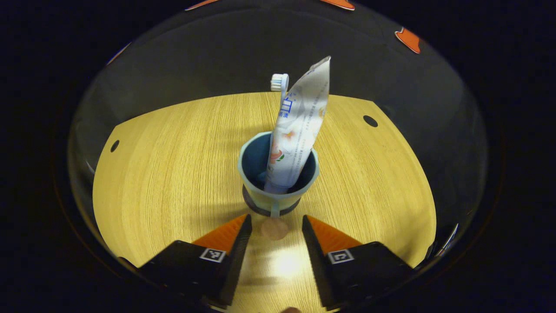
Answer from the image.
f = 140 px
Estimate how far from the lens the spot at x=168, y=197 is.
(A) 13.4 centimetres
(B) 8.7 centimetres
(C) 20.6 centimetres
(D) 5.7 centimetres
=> C
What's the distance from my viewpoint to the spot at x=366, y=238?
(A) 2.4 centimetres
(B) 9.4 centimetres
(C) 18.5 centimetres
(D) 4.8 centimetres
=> C
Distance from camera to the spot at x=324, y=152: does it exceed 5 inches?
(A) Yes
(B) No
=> A
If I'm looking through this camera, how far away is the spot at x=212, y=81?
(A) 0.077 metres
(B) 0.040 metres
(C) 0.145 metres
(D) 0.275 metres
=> D
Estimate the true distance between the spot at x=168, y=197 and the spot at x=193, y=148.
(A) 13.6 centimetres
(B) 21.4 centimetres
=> A
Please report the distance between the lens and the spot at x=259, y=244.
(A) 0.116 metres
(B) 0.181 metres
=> B
